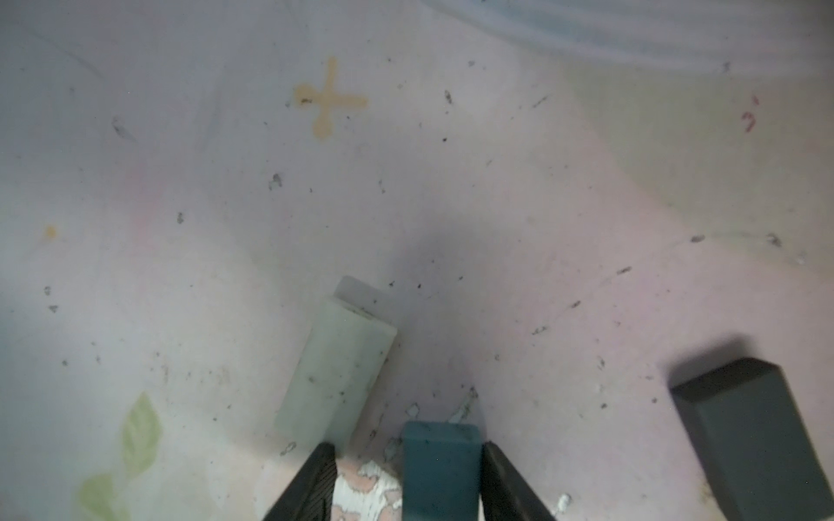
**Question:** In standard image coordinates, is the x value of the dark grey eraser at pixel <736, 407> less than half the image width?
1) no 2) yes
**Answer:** 1

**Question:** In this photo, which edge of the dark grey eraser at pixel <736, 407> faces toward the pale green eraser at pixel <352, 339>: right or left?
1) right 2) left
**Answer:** 2

